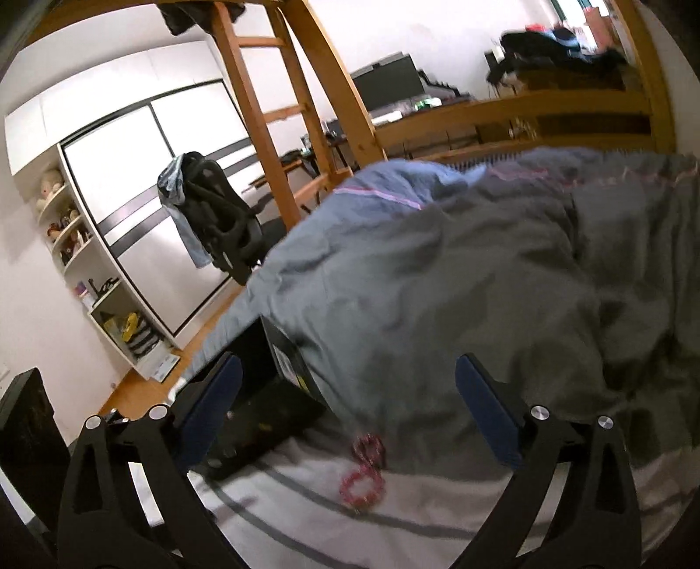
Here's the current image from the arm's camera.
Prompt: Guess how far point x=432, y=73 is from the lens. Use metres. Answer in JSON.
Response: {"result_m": 1.406}

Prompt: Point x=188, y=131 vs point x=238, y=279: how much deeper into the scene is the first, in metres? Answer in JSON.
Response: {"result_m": 0.280}

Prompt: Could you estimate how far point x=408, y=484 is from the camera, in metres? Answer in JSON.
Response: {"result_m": 0.172}

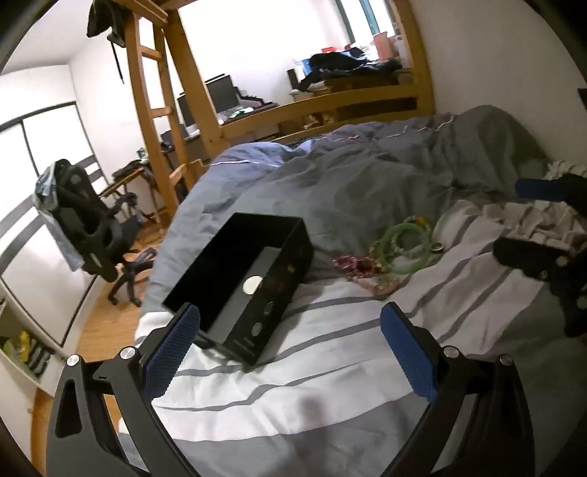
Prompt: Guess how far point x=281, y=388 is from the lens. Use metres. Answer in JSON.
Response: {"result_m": 0.155}

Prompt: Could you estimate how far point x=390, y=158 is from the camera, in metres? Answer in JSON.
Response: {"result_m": 0.395}

